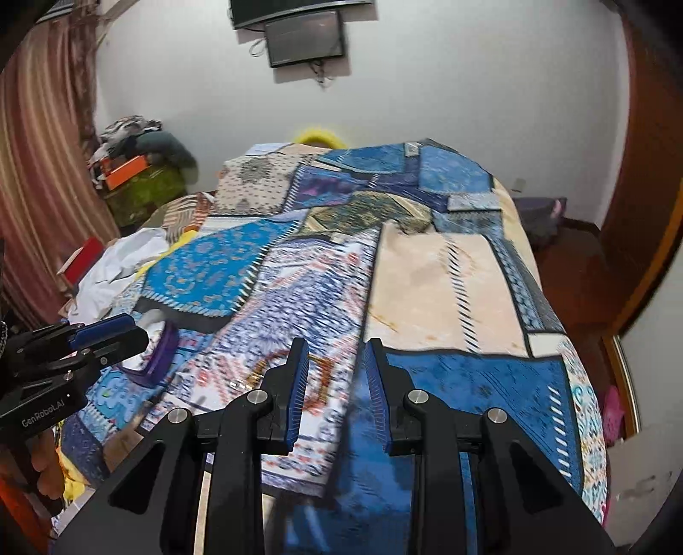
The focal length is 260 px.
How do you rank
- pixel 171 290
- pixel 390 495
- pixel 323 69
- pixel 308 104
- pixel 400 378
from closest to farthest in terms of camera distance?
pixel 400 378, pixel 390 495, pixel 171 290, pixel 323 69, pixel 308 104

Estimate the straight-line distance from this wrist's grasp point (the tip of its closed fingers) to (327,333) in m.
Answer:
0.104

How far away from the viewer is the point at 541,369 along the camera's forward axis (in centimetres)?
17.9

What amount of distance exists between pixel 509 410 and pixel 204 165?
1934mm

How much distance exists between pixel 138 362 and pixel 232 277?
0.176 metres

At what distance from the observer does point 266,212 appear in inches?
23.77

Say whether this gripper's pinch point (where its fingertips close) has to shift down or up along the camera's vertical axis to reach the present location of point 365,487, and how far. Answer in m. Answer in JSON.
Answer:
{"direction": "down", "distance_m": 0.084}

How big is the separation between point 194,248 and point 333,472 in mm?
411

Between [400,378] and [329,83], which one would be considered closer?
[400,378]

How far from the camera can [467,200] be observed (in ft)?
1.732

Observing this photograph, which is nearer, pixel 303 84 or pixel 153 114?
pixel 303 84

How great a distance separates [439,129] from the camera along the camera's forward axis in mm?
1178

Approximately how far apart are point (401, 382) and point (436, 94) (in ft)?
4.858

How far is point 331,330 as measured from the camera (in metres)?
0.237

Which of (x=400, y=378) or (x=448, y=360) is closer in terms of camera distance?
(x=400, y=378)

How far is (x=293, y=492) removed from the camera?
120 mm

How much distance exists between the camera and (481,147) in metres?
1.176

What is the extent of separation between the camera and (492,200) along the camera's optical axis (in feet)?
1.686

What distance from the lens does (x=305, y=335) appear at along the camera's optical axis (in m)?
0.231

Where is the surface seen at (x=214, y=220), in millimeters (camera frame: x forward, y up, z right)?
(635, 165, -313)

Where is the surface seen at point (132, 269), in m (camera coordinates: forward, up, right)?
(0.675, 0.045, -0.651)

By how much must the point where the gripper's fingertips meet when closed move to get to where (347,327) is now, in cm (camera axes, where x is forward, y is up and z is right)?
(11.1, -0.4, 1.2)

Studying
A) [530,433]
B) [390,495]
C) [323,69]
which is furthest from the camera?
[323,69]

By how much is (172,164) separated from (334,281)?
1.765 meters

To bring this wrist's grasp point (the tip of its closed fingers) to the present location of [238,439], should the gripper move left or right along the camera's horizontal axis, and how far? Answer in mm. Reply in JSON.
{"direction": "left", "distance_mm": 26}

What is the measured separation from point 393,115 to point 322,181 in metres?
0.887

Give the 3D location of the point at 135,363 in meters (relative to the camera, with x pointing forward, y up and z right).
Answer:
(0.239, -0.096, -0.236)
